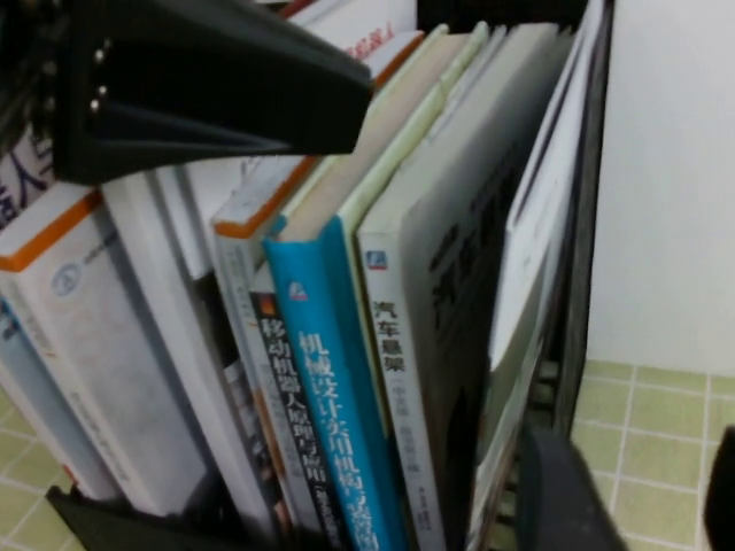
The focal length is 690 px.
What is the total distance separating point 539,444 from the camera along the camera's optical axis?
4.05 inches

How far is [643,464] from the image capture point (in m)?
0.444

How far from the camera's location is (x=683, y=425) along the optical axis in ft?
1.518

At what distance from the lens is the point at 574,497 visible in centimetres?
8.7

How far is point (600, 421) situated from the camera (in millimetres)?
475

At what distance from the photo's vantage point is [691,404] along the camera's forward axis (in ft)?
1.559

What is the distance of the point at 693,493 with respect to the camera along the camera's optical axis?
16.66 inches

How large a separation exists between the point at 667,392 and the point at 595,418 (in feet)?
0.185

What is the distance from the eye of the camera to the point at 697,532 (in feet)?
1.323

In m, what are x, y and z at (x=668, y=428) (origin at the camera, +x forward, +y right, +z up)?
(0.463, 0.205, -0.096)

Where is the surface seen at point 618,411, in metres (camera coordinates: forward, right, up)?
(0.480, 0.179, -0.088)

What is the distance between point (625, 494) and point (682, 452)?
0.168ft

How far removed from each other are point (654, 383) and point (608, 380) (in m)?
0.030

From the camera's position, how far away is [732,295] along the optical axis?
0.474m

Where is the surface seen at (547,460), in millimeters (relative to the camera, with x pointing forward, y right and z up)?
(97, 26, -25)

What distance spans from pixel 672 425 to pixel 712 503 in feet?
1.265

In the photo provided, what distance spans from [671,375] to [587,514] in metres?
0.459

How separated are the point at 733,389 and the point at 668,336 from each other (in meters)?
0.055
